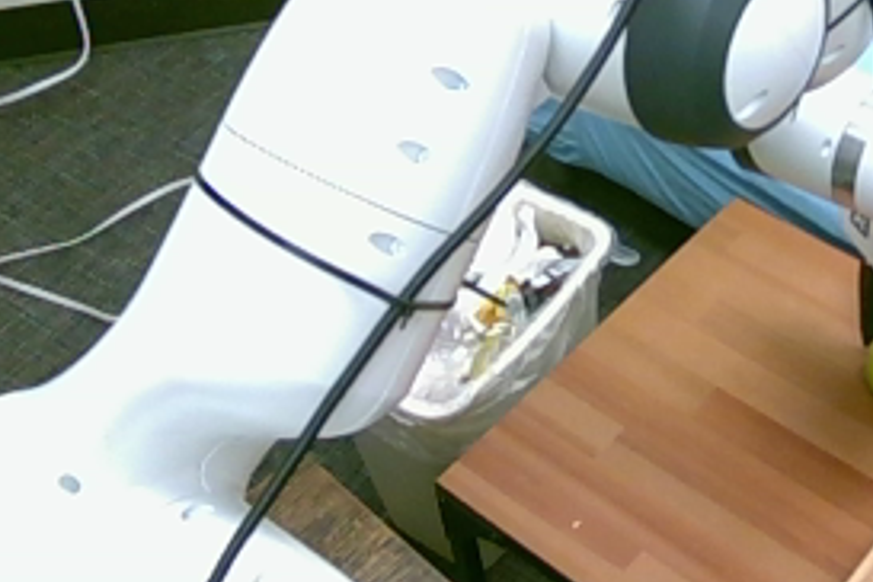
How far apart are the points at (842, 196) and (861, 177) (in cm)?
2.8
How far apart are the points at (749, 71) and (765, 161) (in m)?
0.429
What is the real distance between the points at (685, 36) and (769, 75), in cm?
3.8
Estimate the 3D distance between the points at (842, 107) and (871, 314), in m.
0.303
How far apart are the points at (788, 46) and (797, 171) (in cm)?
41.2
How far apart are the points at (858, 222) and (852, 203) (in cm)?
21.4
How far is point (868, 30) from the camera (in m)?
0.678
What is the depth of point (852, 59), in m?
0.688
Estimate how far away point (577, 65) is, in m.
0.535
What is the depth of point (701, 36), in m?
0.492
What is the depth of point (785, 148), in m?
0.907
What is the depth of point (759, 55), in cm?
49.8
